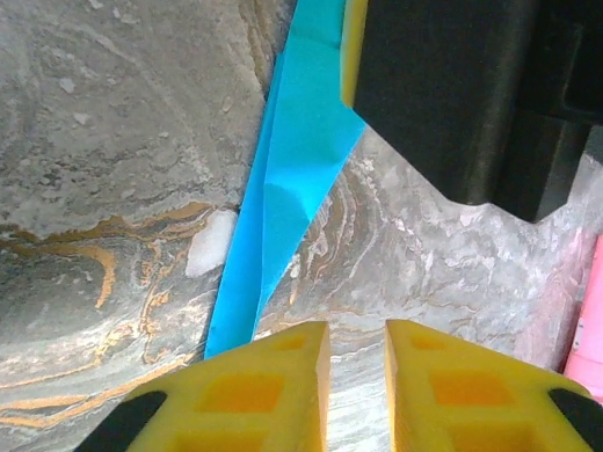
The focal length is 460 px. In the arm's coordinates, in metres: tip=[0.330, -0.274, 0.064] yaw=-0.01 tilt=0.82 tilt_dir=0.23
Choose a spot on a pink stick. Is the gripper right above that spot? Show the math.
Pink stick: at (597, 301)
Going straight down, the gripper lands at: (231, 270)
Gap right in the picture ≈ 0.316 m
Gap up in the picture ≈ -0.142 m
Picture right, in the arm's axes = (cos(yaw), sin(yaw)) = (cos(-0.01), sin(-0.01)) = (1.000, -0.010)
Picture up, in the arm's axes = (-sin(yaw), cos(yaw)) = (0.010, 1.000)
Move = gap right * picture right + gap up * picture up = 0.316 * (1.000, -0.010) + (-0.142) * (0.010, 1.000) = (0.315, -0.145) m
Goal = tip + move = (0.330, -0.274) + (0.315, -0.145) = (0.645, -0.419) m
Length of the move = sqrt(0.315^2 + (-0.145)^2) = 0.347 m
Lined up (within 0.02 m)? 0.347 >= 0.02, so no
